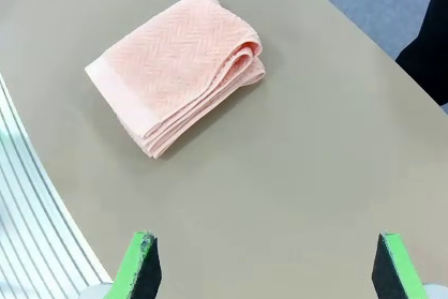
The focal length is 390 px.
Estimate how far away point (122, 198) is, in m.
0.592
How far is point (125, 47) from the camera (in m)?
0.610
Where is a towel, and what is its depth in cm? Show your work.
Position in the image: (176, 66)
Edge pixels: (117, 114), (242, 20)
Size in the image = sqrt((242 - 117)^2 + (114 - 20)^2) = 156 px
Real size ≈ 24.5 cm
Depth = focal length * real size / size in the image = 390 * 24.5 / 156 = 61.2 cm
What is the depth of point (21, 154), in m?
0.787
